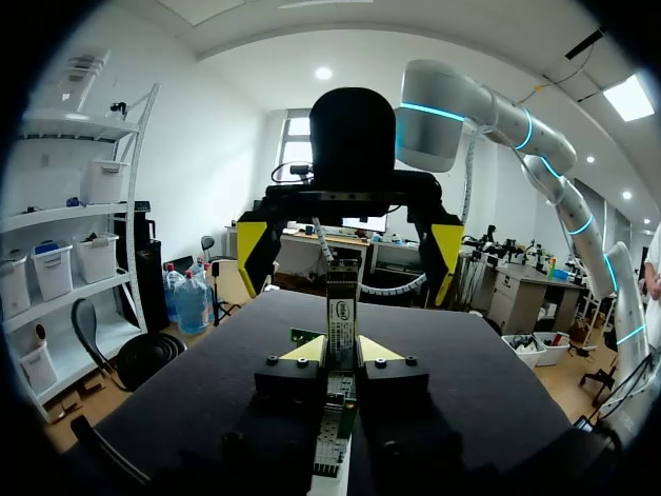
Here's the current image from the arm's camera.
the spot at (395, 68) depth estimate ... 161.8 centimeters
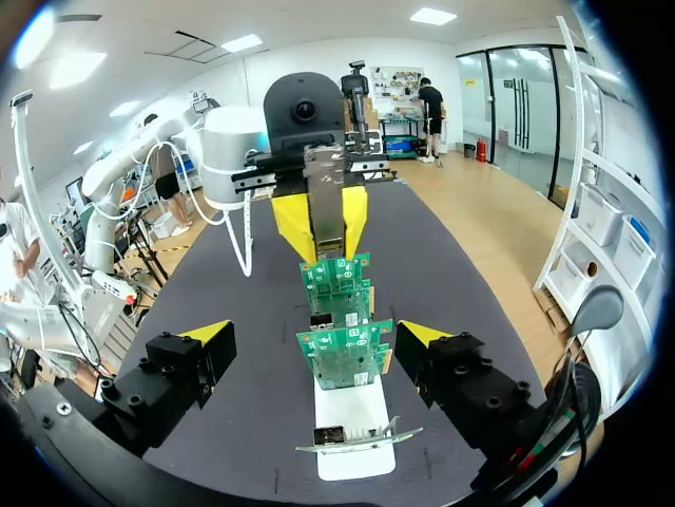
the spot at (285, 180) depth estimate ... 17.5 centimeters
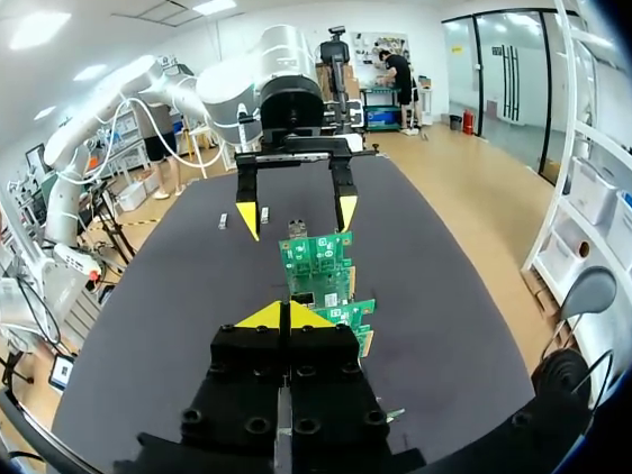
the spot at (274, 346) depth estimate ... 7.6 centimeters
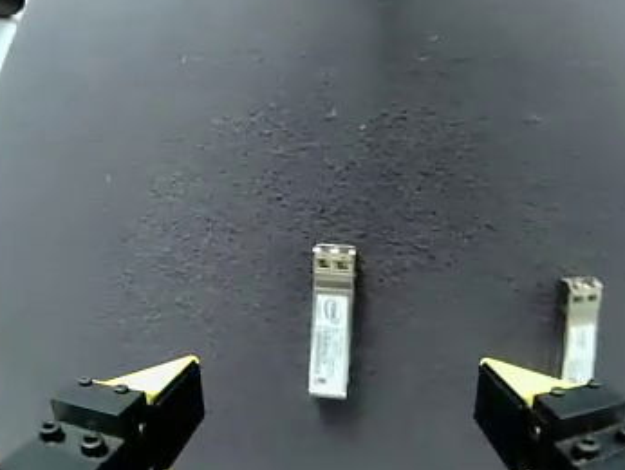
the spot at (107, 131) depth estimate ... 16.4 centimeters
